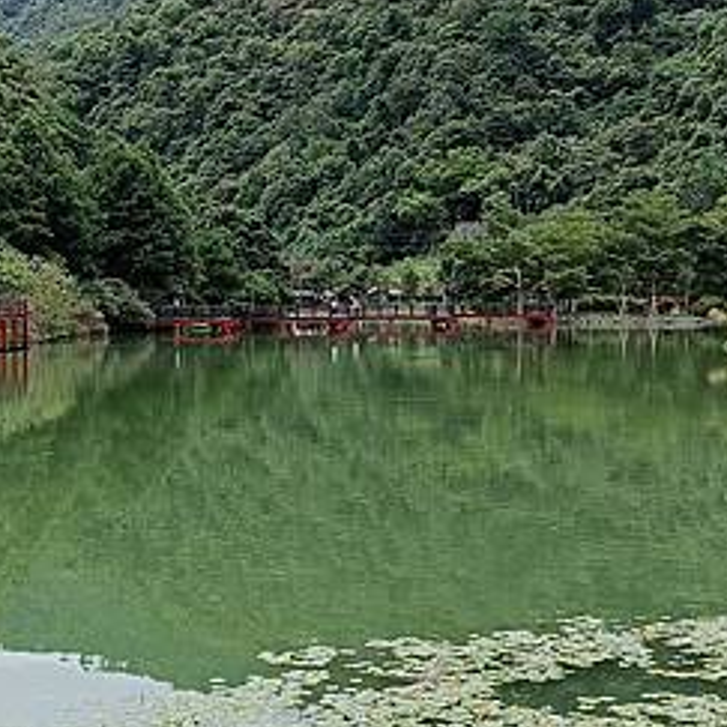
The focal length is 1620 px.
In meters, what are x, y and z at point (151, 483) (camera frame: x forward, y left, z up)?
(14.02, 1.85, -1.04)

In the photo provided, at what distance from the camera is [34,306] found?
3648 cm

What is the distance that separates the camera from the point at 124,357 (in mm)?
33984

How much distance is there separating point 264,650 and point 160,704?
42.2 inches

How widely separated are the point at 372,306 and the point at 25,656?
150 feet

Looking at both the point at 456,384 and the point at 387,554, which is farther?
the point at 456,384

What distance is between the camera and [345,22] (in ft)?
254

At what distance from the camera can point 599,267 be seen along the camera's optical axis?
168ft

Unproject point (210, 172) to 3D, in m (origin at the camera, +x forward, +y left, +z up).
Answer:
(74.31, 7.05, 8.84)

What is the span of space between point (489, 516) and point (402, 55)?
63.7m

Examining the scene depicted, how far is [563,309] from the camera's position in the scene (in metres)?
52.6

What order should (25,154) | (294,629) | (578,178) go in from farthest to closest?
(578,178) → (25,154) → (294,629)

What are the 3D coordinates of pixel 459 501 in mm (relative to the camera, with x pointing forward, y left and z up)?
(13035, -751, -1095)

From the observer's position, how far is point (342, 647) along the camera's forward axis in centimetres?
798

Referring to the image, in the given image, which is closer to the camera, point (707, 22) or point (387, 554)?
point (387, 554)

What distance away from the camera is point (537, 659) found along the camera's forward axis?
767 centimetres

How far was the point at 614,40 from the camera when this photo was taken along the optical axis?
7491cm

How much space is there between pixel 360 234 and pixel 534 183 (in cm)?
729

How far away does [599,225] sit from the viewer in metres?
51.7

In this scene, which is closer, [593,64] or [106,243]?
[106,243]

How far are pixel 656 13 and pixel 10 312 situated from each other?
48848 millimetres

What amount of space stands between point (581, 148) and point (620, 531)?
188ft

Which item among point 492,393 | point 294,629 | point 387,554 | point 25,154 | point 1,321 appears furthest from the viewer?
point 25,154
